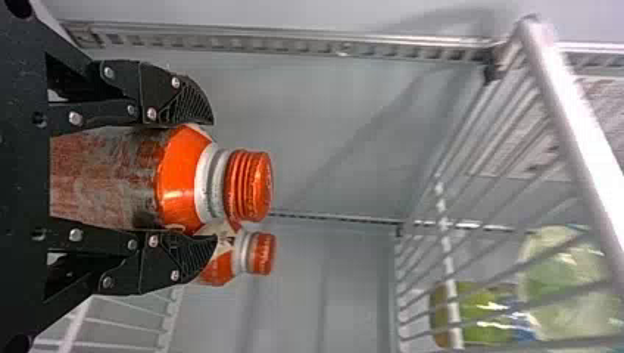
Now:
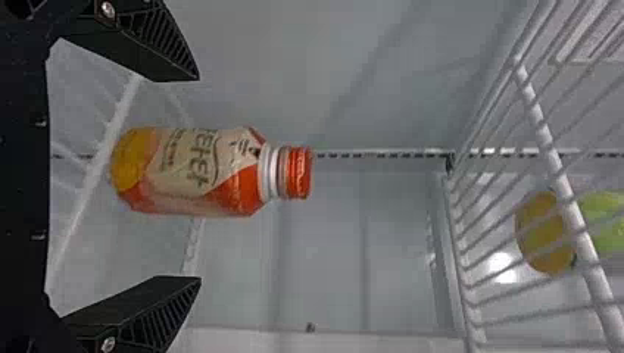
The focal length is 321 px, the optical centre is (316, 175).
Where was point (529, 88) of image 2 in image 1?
[440, 203]
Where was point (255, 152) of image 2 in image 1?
[231, 240]
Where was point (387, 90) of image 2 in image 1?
[344, 181]
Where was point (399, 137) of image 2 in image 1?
[357, 210]
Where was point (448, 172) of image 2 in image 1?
[398, 238]
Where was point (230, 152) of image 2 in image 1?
hidden
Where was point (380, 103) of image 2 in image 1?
[339, 188]
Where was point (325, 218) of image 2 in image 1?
[293, 271]
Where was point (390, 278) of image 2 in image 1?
[343, 328]
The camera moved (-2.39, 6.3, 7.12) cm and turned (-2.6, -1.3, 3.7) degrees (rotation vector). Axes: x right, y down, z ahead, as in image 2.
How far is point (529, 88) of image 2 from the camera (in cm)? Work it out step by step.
Same point in image 1: (440, 203)
Lens distortion: small
With the camera's turn undone = (440, 203) rotated by (2.6, 1.3, -3.7) degrees = (449, 180)
Disparity in y = 180 − 88 = 92 px
Pixels from centre = 180 − 175 = 5 px
Depth = (focal length × move down − pixels from centre × move ahead) ÷ disparity = (321 × 6.3 − 5 × 7.12) ÷ 92 = (2022.3 − 35.6) ÷ 92 = 1986.7 ÷ 92 = 21.6 cm
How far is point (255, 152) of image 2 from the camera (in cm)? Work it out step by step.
Same point in image 1: (231, 240)
Lens distortion: small
With the camera's turn undone = (231, 240) rotated by (2.6, 1.3, -3.7) degrees = (243, 230)
Disparity in y = 230 − 152 = 78 px
Pixels from centre = 230 − 175 = 55 px
Depth = (focal length × move down − pixels from centre × move ahead) ÷ disparity = (321 × 6.3 − 55 × 7.12) ÷ 78 = (2022.3 − 391.6) ÷ 78 = 1630.7 ÷ 78 = 20.9 cm
